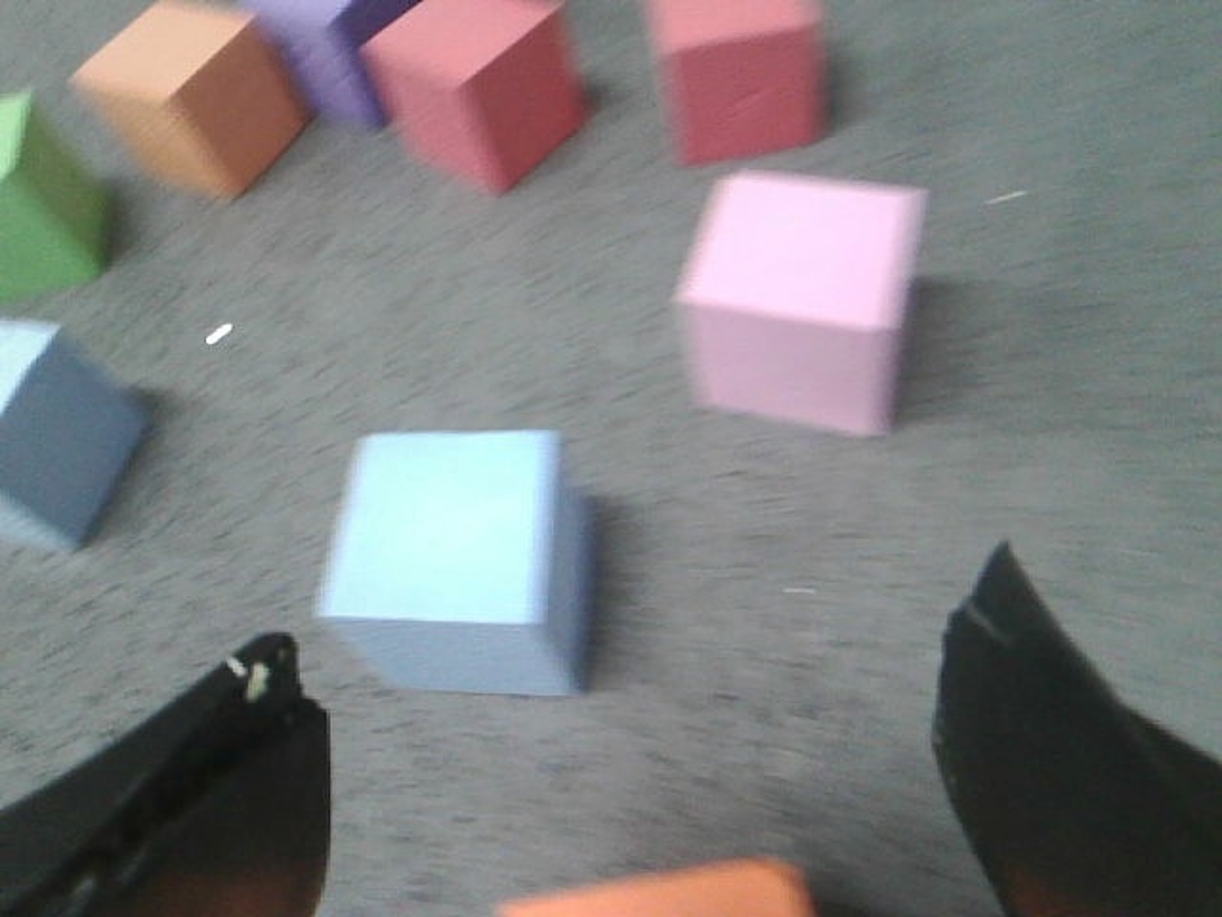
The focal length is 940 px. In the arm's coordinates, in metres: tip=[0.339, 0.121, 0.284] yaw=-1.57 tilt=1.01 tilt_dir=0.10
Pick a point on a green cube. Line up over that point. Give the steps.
Green cube: pixel (41, 211)
Spot straight below the gripper: (713, 888)
Gap right in the image ≈ -0.261 m
Gap up in the image ≈ 0.276 m
Image right, in the arm's axes = (cos(yaw), sin(yaw)) = (cos(-1.57), sin(-1.57)) = (0.001, -1.000)
Image up, in the arm's axes = (-sin(yaw), cos(yaw)) = (1.000, 0.001)
Move = gap right × image right + gap up × image up = -0.261 × (0.001, -1.000) + 0.276 × (1.000, 0.001) = (0.276, 0.261) m
Target = tip + move = (0.339, 0.121) + (0.276, 0.261) = (0.615, 0.382) m
Distance to move = √(0.276² + 0.261²) = 0.380 m
Lined up before moving (within 0.02 m)? 0.380 ≥ 0.02, so no
